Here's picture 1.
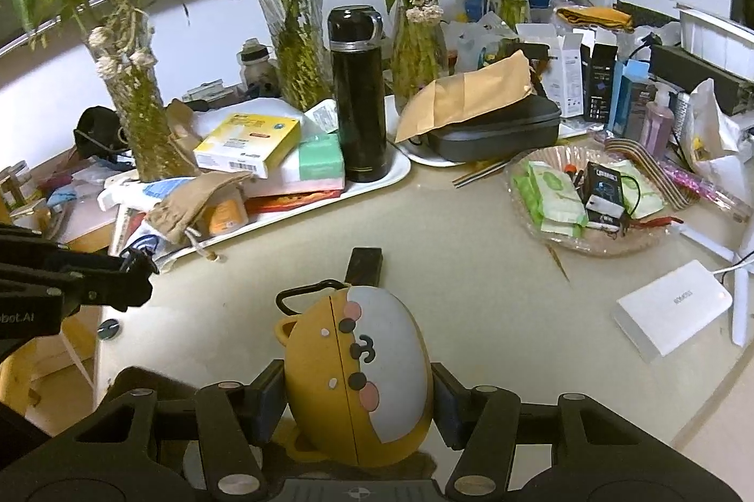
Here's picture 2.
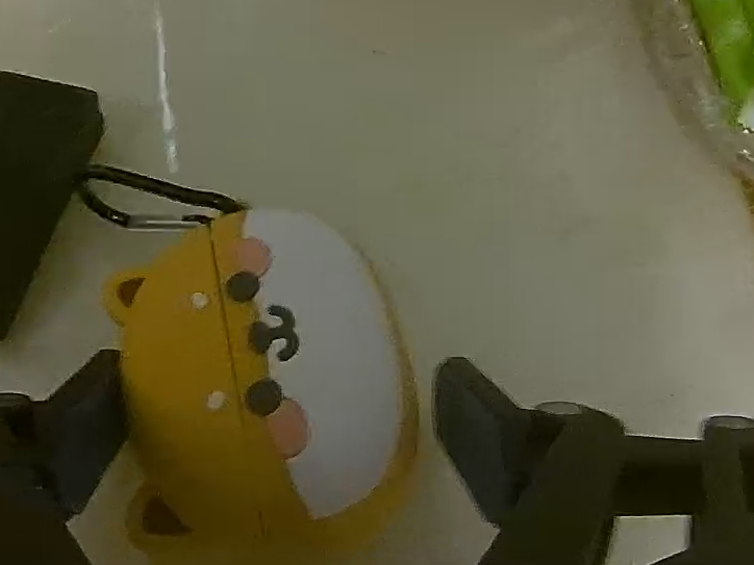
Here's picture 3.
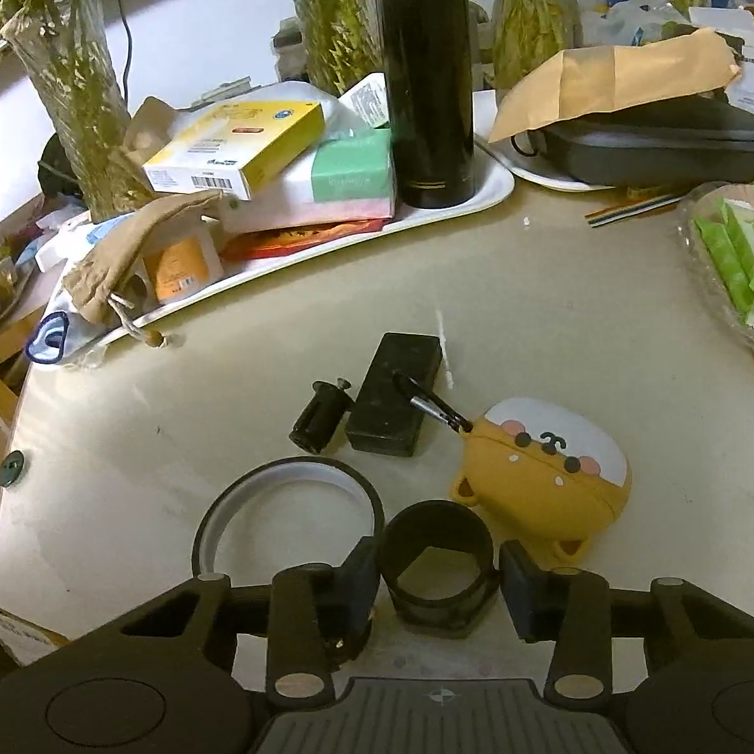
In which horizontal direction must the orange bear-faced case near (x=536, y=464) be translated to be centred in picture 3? left
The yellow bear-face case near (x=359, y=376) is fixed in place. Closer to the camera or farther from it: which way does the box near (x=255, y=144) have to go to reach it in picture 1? closer
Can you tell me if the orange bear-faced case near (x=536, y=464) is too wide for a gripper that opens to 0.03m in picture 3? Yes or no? Yes.
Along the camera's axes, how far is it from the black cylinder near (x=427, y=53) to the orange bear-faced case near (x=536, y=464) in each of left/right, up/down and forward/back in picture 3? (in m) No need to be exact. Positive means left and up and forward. -0.05, -0.27, -0.07
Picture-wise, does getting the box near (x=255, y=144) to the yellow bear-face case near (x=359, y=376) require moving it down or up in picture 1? down
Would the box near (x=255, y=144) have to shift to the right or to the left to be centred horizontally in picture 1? right
